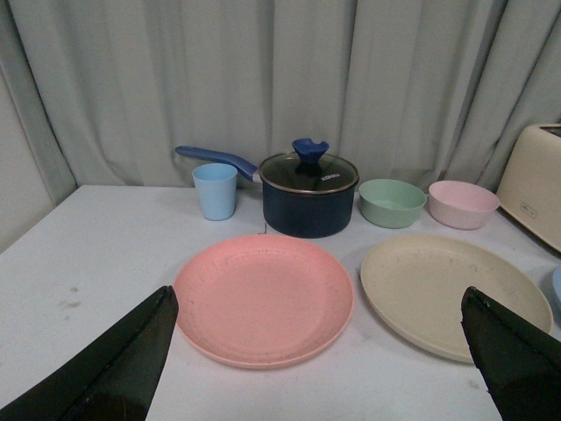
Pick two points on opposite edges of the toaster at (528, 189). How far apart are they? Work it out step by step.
Actual span ~ 18.2 cm
Endpoints: (528, 126), (528, 229)
Span in pixels = 229 - 126 = 103 px
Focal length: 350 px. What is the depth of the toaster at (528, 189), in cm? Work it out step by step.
Depth = focal length * actual span / span in pixels = 350 * 18.2 / 103 = 61.8 cm
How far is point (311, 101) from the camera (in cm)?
60.7
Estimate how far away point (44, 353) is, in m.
0.383
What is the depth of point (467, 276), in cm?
49.4
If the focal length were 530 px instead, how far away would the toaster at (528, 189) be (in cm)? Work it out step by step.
Depth = focal length * actual span / span in pixels = 530 * 18.2 / 103 = 93.7 cm
